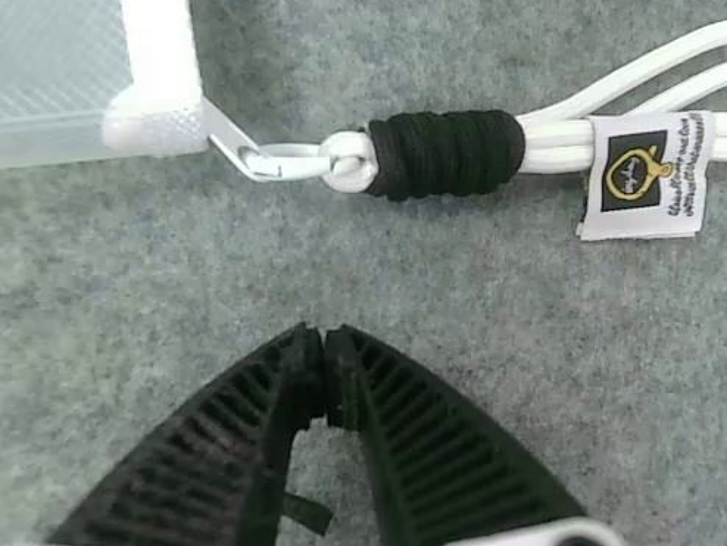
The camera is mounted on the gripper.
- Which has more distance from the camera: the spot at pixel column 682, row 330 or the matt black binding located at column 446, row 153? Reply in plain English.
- I'd go with the spot at pixel column 682, row 330.
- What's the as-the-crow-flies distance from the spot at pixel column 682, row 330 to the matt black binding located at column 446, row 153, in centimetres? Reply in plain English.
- Just about 7.4 cm.
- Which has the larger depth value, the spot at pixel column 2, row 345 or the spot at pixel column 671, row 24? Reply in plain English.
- The spot at pixel column 671, row 24, by depth.
